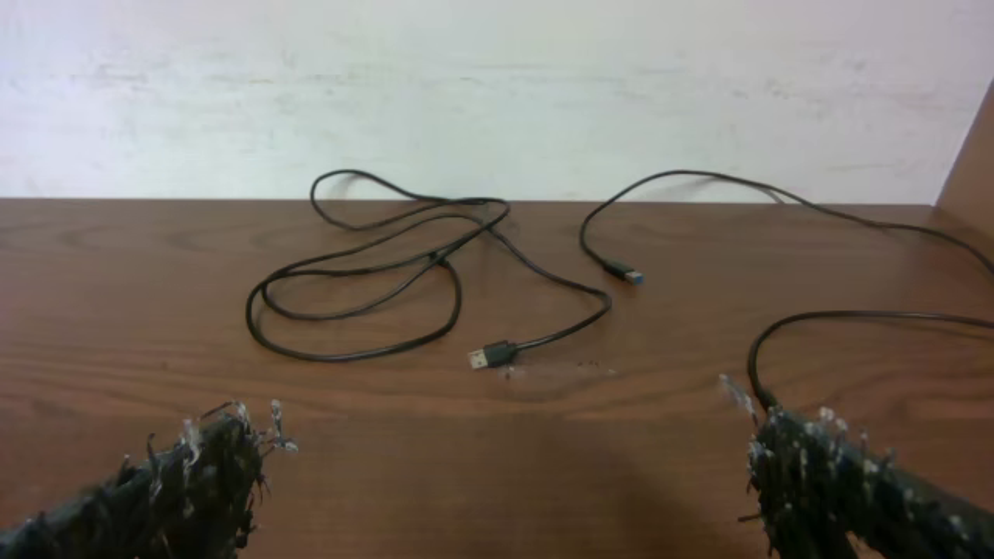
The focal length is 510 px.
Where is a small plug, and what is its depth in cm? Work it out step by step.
Position in the image: (494, 356)
Opposite edges: (469, 360), (516, 350)
Size in pixels = sqrt((516 - 469)**2 + (360 - 350)**2) = 48 px
True size ~ 3.5 cm
Depth = focal length * true size / size in pixels = 510 * 3.5 / 48 = 37.2 cm
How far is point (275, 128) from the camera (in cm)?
56.6
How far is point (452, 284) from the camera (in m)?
0.454
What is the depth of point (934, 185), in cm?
60.6
